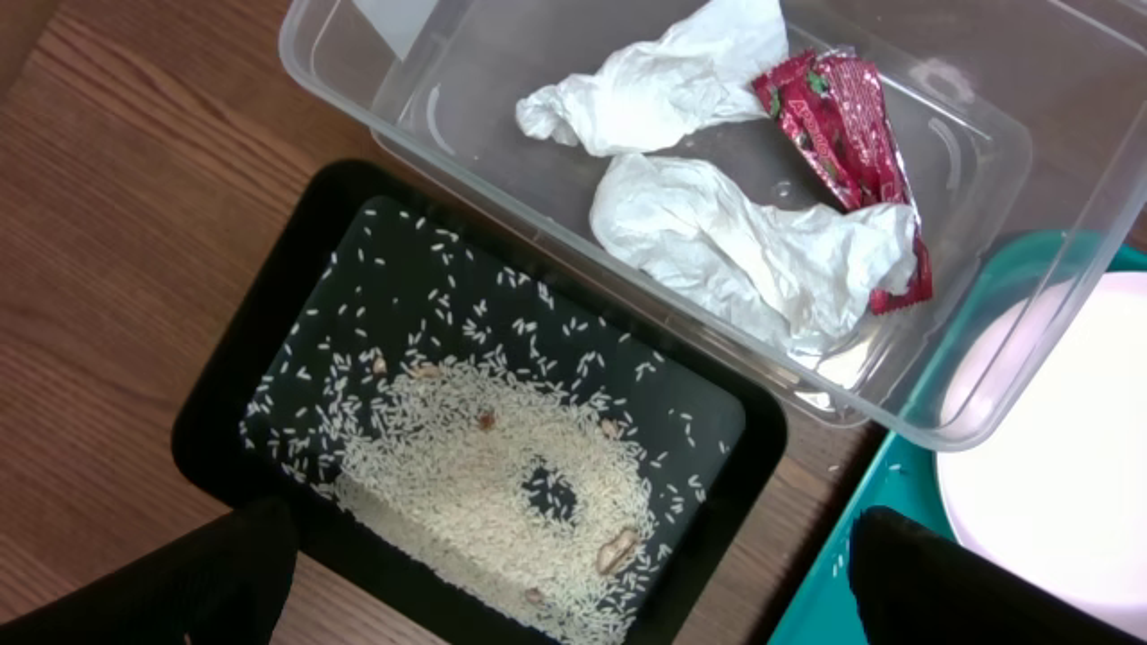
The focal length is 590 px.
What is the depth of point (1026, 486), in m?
0.304
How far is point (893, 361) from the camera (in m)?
0.306
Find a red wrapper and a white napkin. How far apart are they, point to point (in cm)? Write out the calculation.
Red wrapper: pixel (821, 95), depth ≈ 28.1 cm
White napkin: pixel (667, 88), depth ≈ 29.0 cm
Difference in the image plane ≈ 7.4 cm
Depth difference = 29.0 − 28.1 = 0.9 cm
Total distance = √(difference in the image plane² + depth difference²) = √(7.4² + 0.9²) = 7.5 cm
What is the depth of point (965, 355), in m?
0.293
